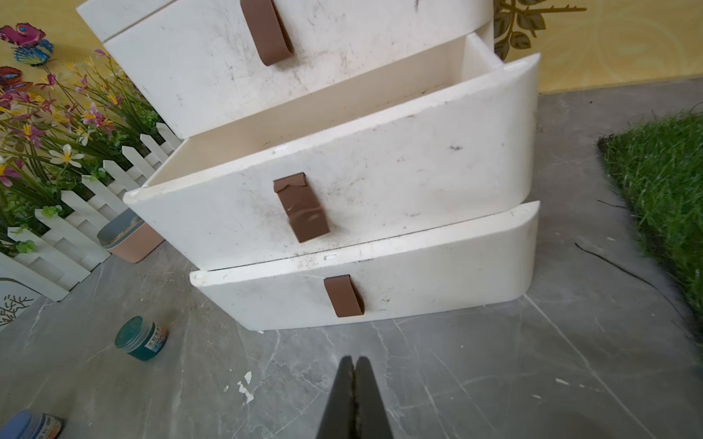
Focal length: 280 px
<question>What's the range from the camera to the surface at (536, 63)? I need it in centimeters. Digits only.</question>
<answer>12.4</answer>
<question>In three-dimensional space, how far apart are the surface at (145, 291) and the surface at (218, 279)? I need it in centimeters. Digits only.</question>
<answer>23.2</answer>
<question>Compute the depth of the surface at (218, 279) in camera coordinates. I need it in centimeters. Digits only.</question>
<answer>20.7</answer>
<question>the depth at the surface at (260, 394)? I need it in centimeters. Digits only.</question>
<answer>22.4</answer>
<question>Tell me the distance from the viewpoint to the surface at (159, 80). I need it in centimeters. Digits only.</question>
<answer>18.7</answer>
